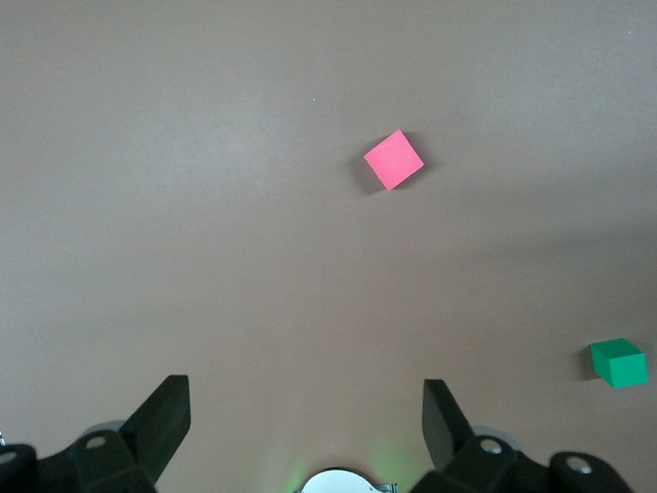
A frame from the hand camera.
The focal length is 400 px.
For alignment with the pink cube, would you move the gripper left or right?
right
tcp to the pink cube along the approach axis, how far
39.4 centimetres
